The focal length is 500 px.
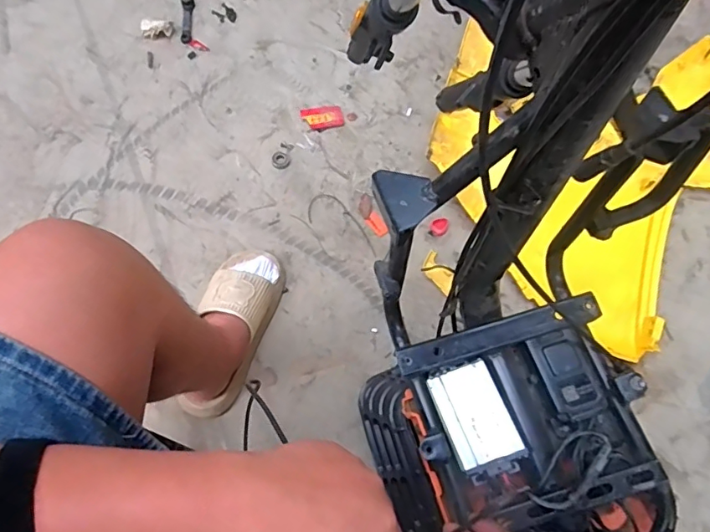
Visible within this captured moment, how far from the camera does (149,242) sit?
88.9cm

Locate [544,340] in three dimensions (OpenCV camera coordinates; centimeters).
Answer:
(20.9, 8.2, 57.1)

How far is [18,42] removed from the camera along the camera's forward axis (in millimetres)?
1063

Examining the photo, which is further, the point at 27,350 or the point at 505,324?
the point at 505,324

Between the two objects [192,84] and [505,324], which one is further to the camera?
[192,84]

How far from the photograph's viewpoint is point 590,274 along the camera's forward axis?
92.6 centimetres

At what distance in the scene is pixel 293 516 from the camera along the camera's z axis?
11.20 inches

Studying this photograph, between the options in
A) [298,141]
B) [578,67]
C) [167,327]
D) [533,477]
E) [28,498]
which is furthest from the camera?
[298,141]

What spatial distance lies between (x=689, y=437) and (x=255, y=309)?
72.4cm

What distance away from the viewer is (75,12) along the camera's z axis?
3.648 feet

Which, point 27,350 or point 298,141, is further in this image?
point 298,141

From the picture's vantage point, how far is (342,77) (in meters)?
1.080

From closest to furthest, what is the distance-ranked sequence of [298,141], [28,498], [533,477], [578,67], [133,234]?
[28,498] < [578,67] < [533,477] < [133,234] < [298,141]

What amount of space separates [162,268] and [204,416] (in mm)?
275

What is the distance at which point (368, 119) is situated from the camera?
40.83 inches

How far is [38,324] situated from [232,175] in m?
0.683

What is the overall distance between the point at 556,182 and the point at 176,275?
688mm

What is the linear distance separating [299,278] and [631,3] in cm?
69.4

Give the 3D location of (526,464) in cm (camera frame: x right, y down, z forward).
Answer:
(18.4, 21.5, 55.4)

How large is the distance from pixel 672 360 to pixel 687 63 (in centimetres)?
62.0

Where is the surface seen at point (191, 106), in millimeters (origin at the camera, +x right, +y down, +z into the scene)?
(-341, -331, 1022)

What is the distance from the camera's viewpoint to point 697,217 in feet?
3.249

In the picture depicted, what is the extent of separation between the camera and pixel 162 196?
93.6 centimetres
